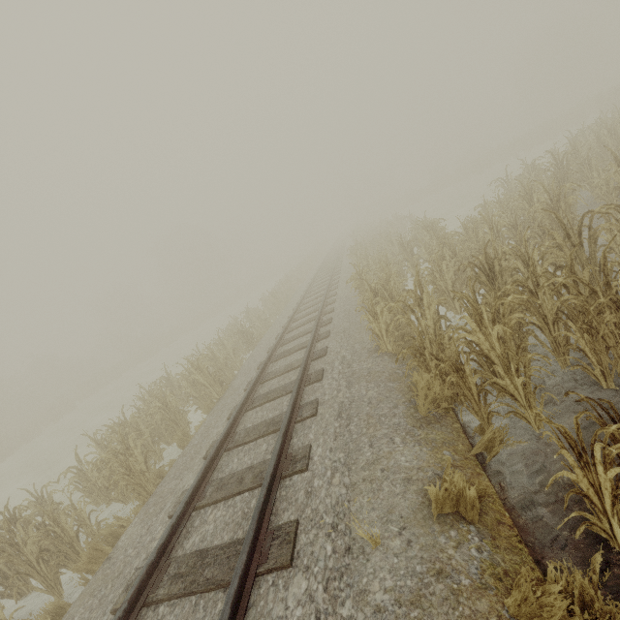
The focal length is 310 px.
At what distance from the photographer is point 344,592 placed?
2.76 metres

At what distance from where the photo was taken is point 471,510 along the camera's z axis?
9.75 ft

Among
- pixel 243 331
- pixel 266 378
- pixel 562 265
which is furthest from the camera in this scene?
pixel 243 331

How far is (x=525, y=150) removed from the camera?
3312 cm

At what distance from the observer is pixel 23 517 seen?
5.88 metres

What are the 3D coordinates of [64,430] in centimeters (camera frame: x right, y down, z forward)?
(-2009, 987, 2536)

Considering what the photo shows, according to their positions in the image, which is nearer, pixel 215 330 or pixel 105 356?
pixel 215 330

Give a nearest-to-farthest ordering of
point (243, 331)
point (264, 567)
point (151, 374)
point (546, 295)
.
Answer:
point (264, 567)
point (546, 295)
point (243, 331)
point (151, 374)

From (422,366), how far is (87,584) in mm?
6059

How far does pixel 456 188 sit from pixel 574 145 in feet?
101

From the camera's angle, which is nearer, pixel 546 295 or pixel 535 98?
pixel 546 295

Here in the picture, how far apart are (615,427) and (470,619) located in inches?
69.3

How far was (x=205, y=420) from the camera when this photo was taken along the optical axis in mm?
8312

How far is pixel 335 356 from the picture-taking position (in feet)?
24.3

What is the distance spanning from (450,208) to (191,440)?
2632cm

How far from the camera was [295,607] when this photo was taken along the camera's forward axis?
8.92 ft

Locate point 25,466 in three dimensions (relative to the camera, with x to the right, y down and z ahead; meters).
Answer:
(-18.63, 10.25, 20.31)

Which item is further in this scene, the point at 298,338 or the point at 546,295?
the point at 298,338

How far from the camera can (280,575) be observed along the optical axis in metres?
3.06
